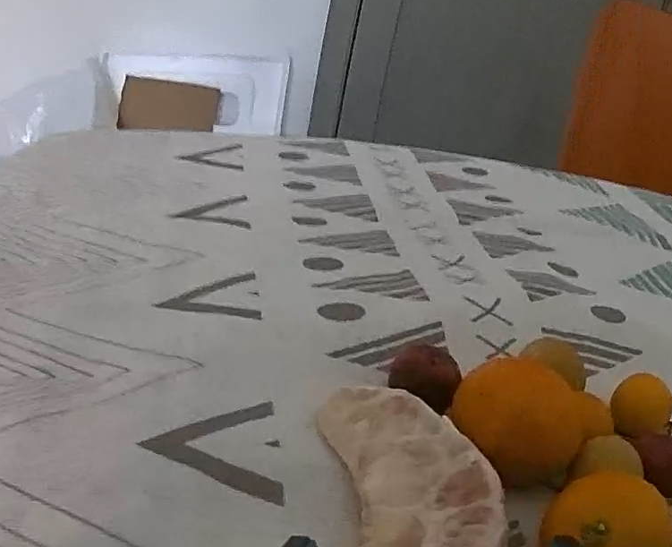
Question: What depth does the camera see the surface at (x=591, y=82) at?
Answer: It's about 0.659 m away.

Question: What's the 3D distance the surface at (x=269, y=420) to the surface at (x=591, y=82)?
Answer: Looks like 0.590 m.

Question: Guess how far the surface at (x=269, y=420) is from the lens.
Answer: 0.212 m.

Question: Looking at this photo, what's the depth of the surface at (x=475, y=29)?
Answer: Around 1.582 m.

